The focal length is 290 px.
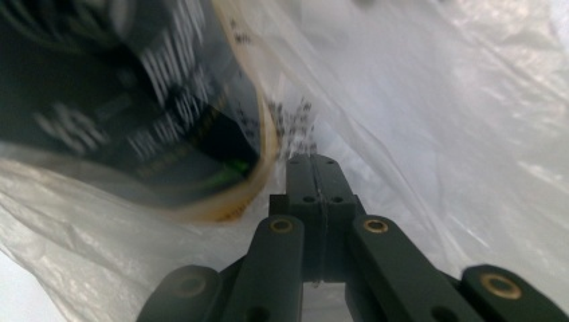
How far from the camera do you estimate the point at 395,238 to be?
0.217ft

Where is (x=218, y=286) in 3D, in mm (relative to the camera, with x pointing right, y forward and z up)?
(-13, 55, -24)

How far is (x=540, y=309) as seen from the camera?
0.049 metres

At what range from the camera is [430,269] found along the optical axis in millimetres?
56

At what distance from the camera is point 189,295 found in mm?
53

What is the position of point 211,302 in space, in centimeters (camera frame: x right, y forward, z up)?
(-1.3, 5.2, -2.5)

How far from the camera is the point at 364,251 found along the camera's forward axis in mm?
64

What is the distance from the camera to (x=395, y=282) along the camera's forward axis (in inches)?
2.08

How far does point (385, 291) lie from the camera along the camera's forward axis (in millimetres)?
53

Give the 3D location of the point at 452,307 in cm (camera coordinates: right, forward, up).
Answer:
(2.8, 4.7, -2.4)

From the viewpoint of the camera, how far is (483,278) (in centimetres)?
5.6

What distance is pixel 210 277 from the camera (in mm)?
58
